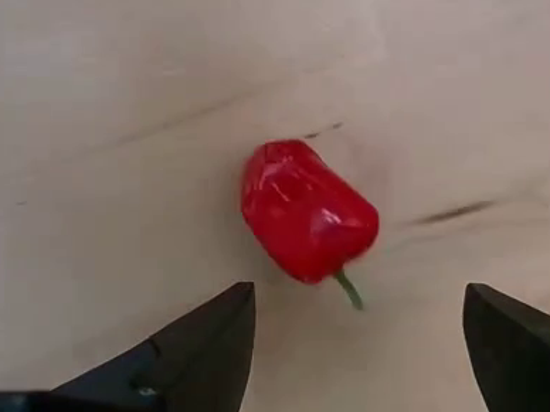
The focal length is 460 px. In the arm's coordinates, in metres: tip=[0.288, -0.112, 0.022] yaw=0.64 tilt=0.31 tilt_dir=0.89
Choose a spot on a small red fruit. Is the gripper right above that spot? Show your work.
Small red fruit: at (309, 211)
Where the gripper would land: (333, 289)
Offset right in the image: about -0.006 m
Offset up in the image: about 0.021 m
Image right, in the arm's axes = (cos(yaw), sin(yaw)) = (cos(0.64), sin(0.64)) = (0.802, 0.597)
Image up, in the arm's axes = (-sin(yaw), cos(yaw)) = (-0.597, 0.802)
Move = offset right * image right + offset up * image up = -0.006 * (0.802, 0.597) + 0.021 * (-0.597, 0.802) = (-0.017, 0.013) m
New position = tip + move = (0.288, -0.112) + (-0.017, 0.013) = (0.271, -0.099) m
Length of the move = sqrt((-0.017)^2 + 0.013^2) = 0.021 m
Lined up (within 0.02 m)? 0.021 >= 0.02, so no
